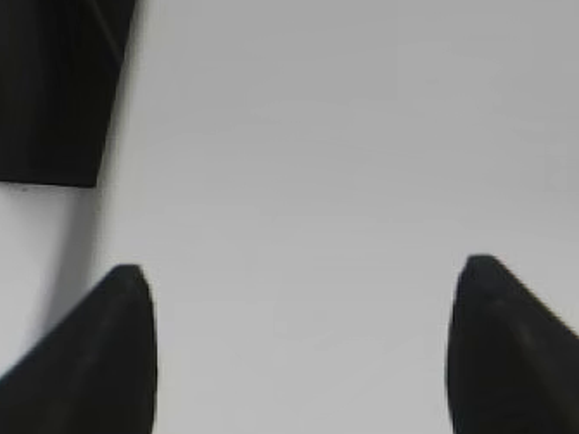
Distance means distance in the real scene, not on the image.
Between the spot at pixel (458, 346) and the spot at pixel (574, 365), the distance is 2.8 cm.
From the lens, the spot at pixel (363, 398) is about 35.9 cm away.
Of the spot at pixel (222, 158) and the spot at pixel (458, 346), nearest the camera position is the spot at pixel (458, 346).
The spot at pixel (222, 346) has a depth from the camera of 36.7 cm.
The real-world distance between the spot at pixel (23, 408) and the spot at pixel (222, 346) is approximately 28.6 cm.
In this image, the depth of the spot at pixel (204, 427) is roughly 34.8 cm.
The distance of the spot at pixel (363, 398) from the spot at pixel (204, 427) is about 6.6 cm.
